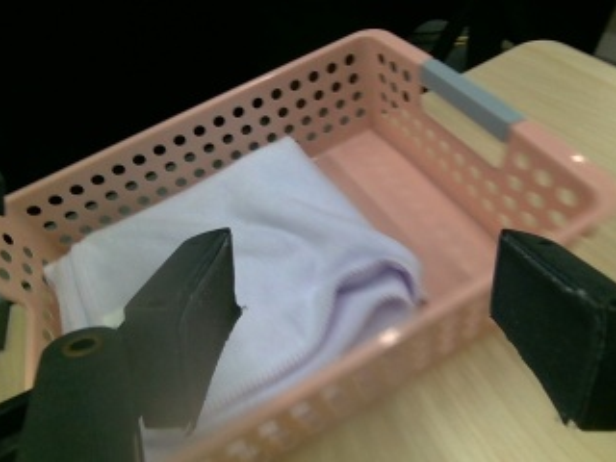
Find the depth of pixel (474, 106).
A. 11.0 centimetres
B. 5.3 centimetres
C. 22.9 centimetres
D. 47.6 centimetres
C.

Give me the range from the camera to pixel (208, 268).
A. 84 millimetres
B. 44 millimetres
A.

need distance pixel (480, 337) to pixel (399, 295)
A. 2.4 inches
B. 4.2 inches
A.

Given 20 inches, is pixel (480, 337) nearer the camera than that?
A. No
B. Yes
B.

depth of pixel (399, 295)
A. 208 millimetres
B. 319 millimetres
A.

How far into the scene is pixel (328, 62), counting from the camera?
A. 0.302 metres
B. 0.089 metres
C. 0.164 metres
A.

